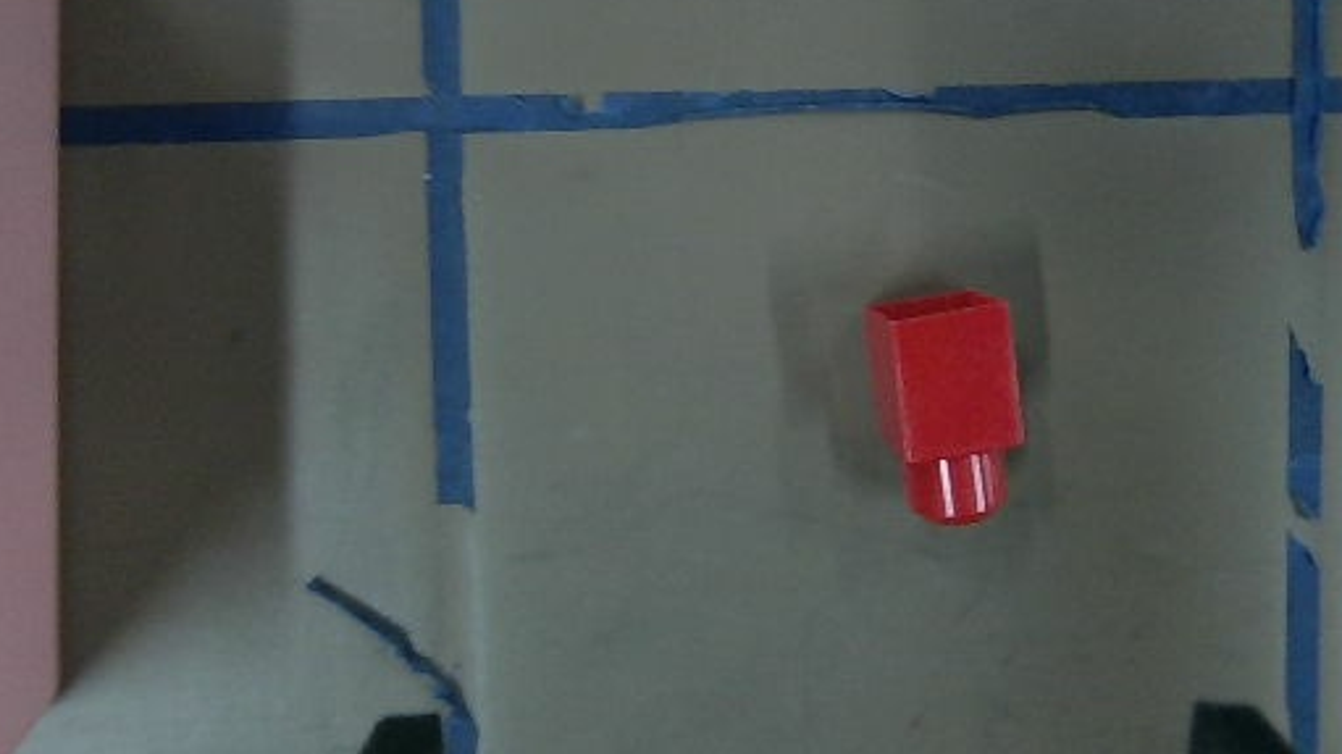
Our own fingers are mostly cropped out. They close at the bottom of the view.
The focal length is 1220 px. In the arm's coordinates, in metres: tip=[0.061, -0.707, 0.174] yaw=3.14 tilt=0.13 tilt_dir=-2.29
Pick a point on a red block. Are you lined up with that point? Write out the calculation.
Red block: pixel (944, 355)
Where the gripper would land: (713, 499)
Gap right in the picture ≈ 0.056 m
Gap up in the picture ≈ 0.040 m
Picture right, in the arm's axes = (cos(yaw), sin(yaw)) = (cos(3.14), sin(3.14)) = (-1.000, 0.002)
Picture up, in the arm's axes = (-sin(yaw), cos(yaw)) = (-0.002, -1.000)
Move = gap right × picture right + gap up × picture up = 0.056 × (-1.000, 0.002) + 0.040 × (-0.002, -1.000) = (-0.056, -0.040) m
New position = tip + move = (0.061, -0.707) + (-0.056, -0.040) = (0.005, -0.747) m
Length of the move = √((-0.056)² + (-0.040)²) = 0.069 m
Lined up (within 0.02 m)? 0.069 ≥ 0.02, so no
